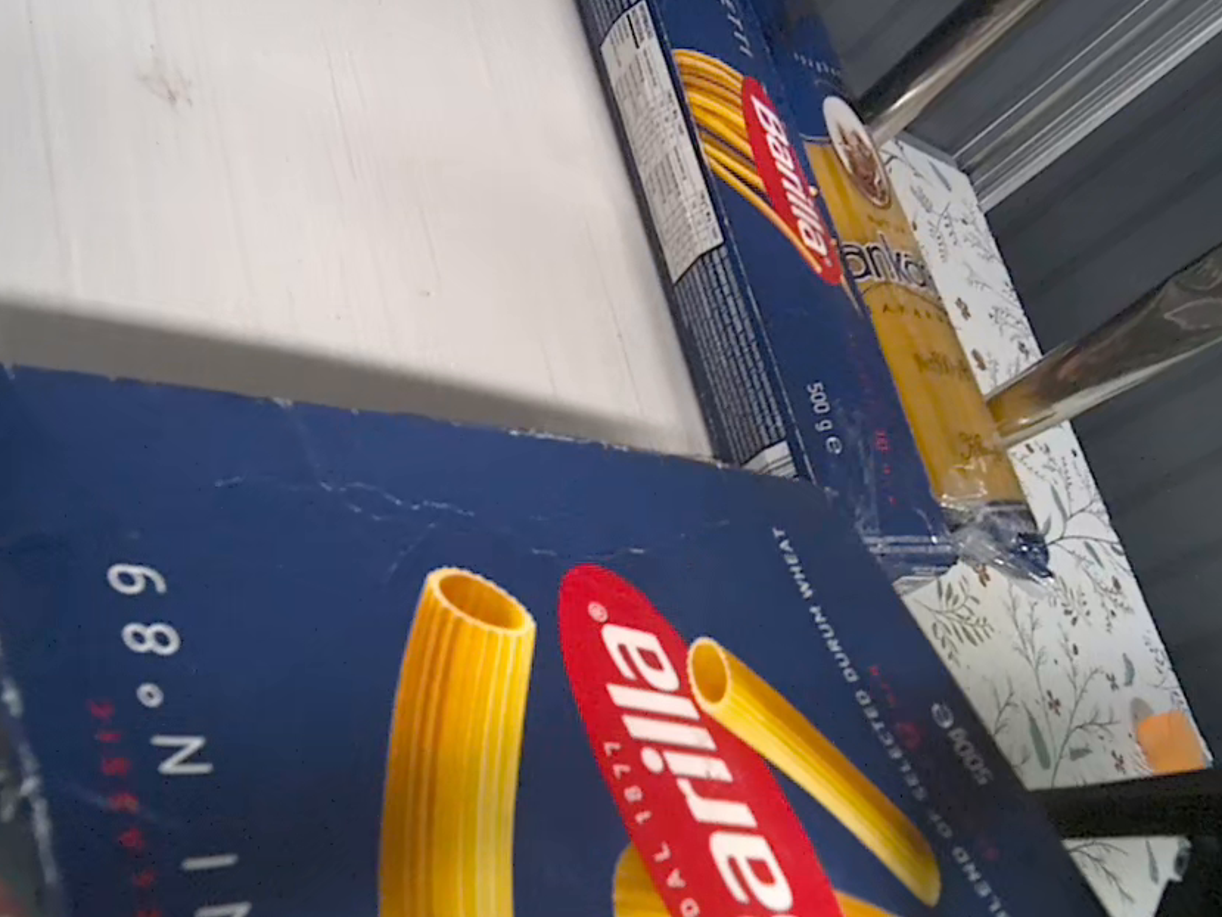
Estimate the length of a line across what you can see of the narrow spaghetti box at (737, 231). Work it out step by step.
True span ≈ 5.8 cm
Edge pixels: (662, 261), (820, 200)
Span in pixels = sqrt((820 - 662)^2 + (261 - 200)^2) = 169 px
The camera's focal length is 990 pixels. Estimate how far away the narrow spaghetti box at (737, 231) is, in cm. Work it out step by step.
Depth = focal length * true span / span in pixels = 990 * 5.8 / 169 = 34.0 cm
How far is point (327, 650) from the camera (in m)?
0.12
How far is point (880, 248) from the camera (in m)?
0.41
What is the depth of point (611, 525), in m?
0.18
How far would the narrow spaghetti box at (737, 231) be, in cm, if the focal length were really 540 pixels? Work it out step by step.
Depth = focal length * true span / span in pixels = 540 * 5.8 / 169 = 18.5 cm
